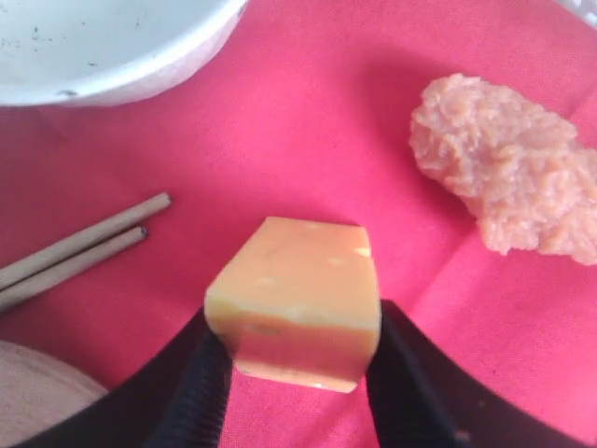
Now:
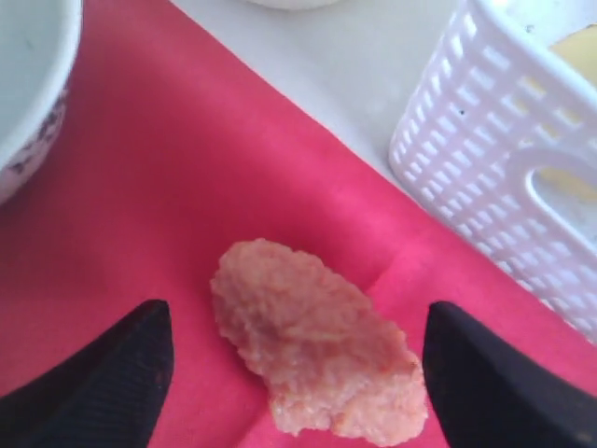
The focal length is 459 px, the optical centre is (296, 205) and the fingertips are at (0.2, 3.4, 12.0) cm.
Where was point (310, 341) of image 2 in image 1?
[528, 159]
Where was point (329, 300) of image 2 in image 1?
[537, 125]
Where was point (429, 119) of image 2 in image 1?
out of view
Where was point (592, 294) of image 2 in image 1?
out of view
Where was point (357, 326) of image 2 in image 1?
[571, 146]
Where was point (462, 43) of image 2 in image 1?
out of view
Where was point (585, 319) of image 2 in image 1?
out of view
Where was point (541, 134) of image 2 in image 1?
out of view
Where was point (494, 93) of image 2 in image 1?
out of view
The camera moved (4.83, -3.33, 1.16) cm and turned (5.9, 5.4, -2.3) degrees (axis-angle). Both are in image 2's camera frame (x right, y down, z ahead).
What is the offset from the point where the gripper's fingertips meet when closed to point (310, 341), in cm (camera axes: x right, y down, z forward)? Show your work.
Same point in image 1: (528, 159)
Lens distortion: small
Without the rotation = (528, 159) rotated by (-5.9, -5.4, 2.3) degrees = (476, 215)
Shift in x = 476 - 310 = 166 px
Pixels from centre = 476 - 296 = 180 px
Depth = (focal length * move right - pixels from centre * move ahead) / shift = (459 * 4.83 - 180 * 1.16) / 166 = (2216.97 - 208.8) / 166 = 2008.17 / 166 = 12.1 cm
Right of the camera = (x - centre x) * depth / focal length = (310 - 296) * 12.1 / 459 = 0.4 cm
Down from the camera = (y - centre y) * depth / focal length = (341 - 205) * 12.1 / 459 = 3.6 cm
Offset = (right, down, depth) - fingertips = (0.4, 3.6, 12.1) - (0.2, 3.4, 12.0) = (0.2, 0.2, 0.1) cm
Is that point where the fingertips would close? yes
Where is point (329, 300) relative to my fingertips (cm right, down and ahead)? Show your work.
Same point in image 1: (537, 125)
Lens distortion: small
Without the rotation = (537, 125) rotated by (-5.9, -5.4, 2.3) degrees = (484, 184)
Shift in x = 484 - 329 = 155 px
Pixels from centre = 484 - 296 = 188 px
Depth = (focal length * move right - pixels from centre * move ahead) / shift = (459 * 4.83 - 188 * 1.16) / 155 = (2216.97 - 218.08) / 155 = 1998.89 / 155 = 12.9 cm
Right of the camera = (x - centre x) * depth / focal length = (329 - 296) * 12.9 / 459 = 0.9 cm
Down from the camera = (y - centre y) * depth / focal length = (300 - 205) * 12.9 / 459 = 2.7 cm
Offset = (right, down, depth) - fingertips = (0.9, 2.7, 12.9) - (0.2, 3.4, 12.0) = (0.7, -0.7, 0.9) cm
Is that point where the fingertips would close? maybe
